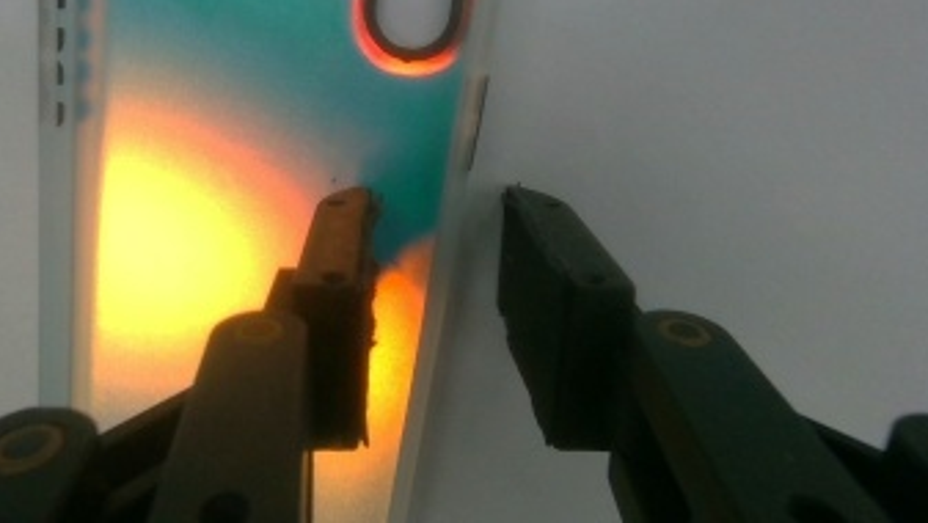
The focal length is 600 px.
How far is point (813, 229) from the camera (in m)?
0.10
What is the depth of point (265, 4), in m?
0.10
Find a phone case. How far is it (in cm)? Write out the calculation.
Location: (240, 100)
Opposite edges: (42, 191), (461, 191)
Apparent size = 461 - 42 = 419 px
Real size ≈ 8.0 cm
Depth = focal length · real size / apparent size = 600 · 8.0 / 419 = 11.5 cm
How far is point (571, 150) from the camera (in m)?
0.10
